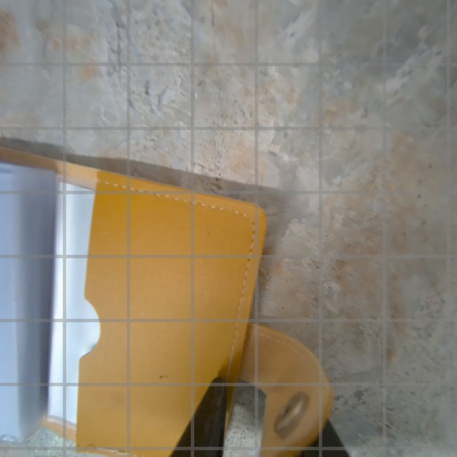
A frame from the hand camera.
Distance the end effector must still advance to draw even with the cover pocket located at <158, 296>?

Roughly 10 mm

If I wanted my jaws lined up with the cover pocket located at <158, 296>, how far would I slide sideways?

Left 31 mm

